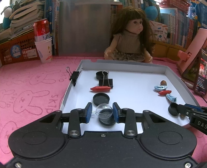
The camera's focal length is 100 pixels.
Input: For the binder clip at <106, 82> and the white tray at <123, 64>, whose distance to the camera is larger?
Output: the white tray
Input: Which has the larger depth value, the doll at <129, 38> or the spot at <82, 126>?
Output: the doll at <129, 38>
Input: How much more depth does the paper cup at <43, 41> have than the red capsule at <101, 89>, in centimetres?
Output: 7.6 centimeters
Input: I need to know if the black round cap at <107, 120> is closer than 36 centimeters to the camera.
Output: yes
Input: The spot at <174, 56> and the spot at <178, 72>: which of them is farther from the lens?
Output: the spot at <174, 56>
